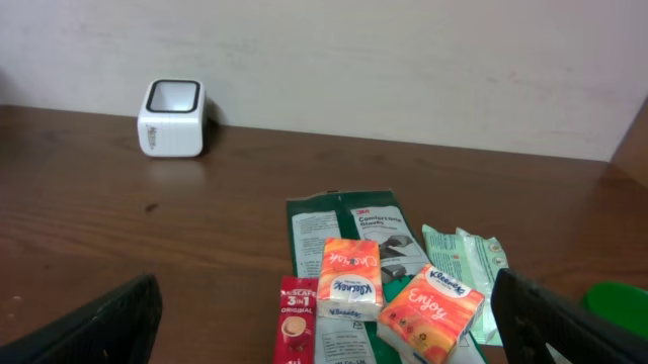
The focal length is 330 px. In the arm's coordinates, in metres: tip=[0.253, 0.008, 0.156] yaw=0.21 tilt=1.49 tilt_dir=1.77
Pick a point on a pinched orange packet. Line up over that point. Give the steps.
Pinched orange packet: at (426, 320)
Spot straight below the gripper: below the picture
Gap right in the picture ≈ 0.084 m
Gap up in the picture ≈ 0.092 m
Picture right, in the arm's axes = (cos(yaw), sin(yaw)) = (cos(0.21), sin(0.21)) = (0.978, 0.208)
Picture up, in the arm's axes = (-sin(yaw), cos(yaw)) = (-0.208, 0.978)
Move = gap right * picture right + gap up * picture up = 0.084 * (0.978, 0.208) + 0.092 * (-0.208, 0.978) = (0.063, 0.107) m
Target = tip + move = (0.253, 0.008) + (0.063, 0.107) = (0.316, 0.115) m
Length of the move = sqrt(0.063^2 + 0.107^2) = 0.124 m
Lined up before moving (within 0.02 m)? 0.124 >= 0.02, so no
